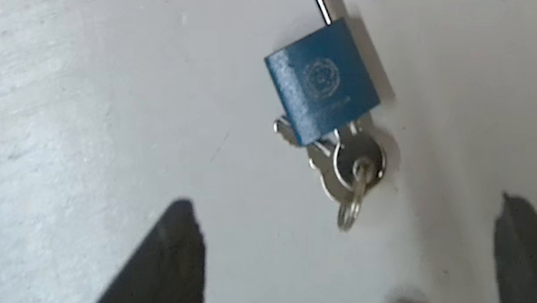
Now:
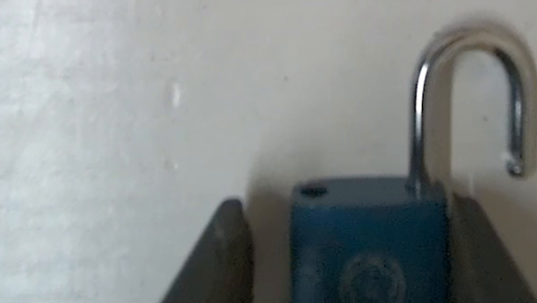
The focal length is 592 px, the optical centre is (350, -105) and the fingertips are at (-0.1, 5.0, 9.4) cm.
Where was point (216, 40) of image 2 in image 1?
out of view
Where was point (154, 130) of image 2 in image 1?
[174, 41]
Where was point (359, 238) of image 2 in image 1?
[305, 54]
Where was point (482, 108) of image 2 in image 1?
out of view
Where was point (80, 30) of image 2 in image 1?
out of view
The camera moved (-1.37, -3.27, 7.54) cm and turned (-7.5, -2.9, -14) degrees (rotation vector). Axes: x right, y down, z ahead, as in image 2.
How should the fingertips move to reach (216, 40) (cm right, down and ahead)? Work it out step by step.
Match in image 1: out of view, so can't triangulate
Depth ~ 10.1 cm
Right of the camera ~ -2.3 cm
Down from the camera ~ 2.3 cm
From the fingertips = (right, down, depth) - fingertips = (-2.3, 2.3, 10.1) - (-0.1, 5.0, 9.4) = (-2.2, -2.7, 0.7) cm
Is that point where the fingertips would close? no
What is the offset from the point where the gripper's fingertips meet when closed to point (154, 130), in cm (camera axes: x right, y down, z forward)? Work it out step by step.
Match in image 1: (174, 41)
Lens distortion: small
Without the rotation = (174, 41) rotated by (7.5, 2.9, 14) degrees = (189, -81)
Shift in y = -81 - 130 = -211 px
Pixels from centre = -81 - (-105) = 24 px
Depth = (focal length * move down - pixels from centre * move ahead) / shift = (592 * (-3.27) - 24 * 7.54) / (-211) = (-1935.84 - 180.96) / (-211) = -2116.8 / (-211) = 10.0 cm
Right of the camera ~ -3.3 cm
Down from the camera ~ 3.7 cm
From the fingertips = (right, down, depth) - fingertips = (-3.3, 3.7, 10.0) - (-0.1, 5.0, 9.4) = (-3.2, -1.3, 0.6) cm
Is that point where the fingertips would close? maybe
